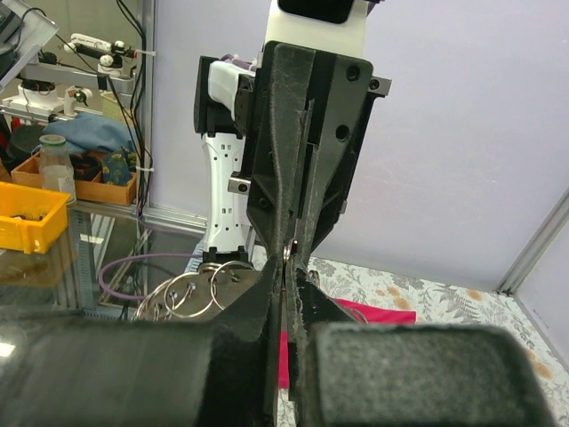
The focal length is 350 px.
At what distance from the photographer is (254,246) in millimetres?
855

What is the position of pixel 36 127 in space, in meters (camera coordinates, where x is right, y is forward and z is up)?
(-1.042, 1.423, 0.372)

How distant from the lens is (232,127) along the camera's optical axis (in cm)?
56.2

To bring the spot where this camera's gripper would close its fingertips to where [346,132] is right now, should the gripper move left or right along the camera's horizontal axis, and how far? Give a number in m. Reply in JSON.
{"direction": "right", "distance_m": 0.032}

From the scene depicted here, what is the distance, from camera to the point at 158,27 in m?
0.686

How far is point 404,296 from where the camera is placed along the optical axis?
2.700 feet

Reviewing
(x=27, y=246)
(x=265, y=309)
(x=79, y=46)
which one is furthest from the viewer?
(x=79, y=46)

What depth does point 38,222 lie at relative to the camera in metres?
0.635

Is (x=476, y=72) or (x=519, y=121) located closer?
(x=476, y=72)

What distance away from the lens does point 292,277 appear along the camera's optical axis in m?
0.113

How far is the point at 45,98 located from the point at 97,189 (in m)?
0.625

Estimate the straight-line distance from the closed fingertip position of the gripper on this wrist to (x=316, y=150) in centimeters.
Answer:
6.3

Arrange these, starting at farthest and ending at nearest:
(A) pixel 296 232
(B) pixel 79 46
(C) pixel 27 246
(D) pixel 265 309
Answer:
(B) pixel 79 46
(C) pixel 27 246
(A) pixel 296 232
(D) pixel 265 309

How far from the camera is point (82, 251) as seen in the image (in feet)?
2.339

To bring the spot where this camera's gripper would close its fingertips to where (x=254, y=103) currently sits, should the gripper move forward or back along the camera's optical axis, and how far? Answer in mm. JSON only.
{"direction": "forward", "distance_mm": 55}

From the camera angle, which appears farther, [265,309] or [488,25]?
[488,25]

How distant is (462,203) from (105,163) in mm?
918

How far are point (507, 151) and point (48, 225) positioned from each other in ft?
3.244

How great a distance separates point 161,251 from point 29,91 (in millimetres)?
870

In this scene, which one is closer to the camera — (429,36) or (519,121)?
(429,36)

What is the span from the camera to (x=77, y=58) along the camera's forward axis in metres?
1.684

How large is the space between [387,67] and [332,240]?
44.4 centimetres

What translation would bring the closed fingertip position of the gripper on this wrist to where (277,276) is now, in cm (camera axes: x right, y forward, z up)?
(-0.3, -3.4, -0.1)

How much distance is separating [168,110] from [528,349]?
0.961m

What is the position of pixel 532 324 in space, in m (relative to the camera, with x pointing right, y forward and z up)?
(0.604, 0.849, -0.264)

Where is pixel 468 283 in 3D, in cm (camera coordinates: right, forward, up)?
(51.9, 99.4, -18.9)

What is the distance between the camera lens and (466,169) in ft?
2.695
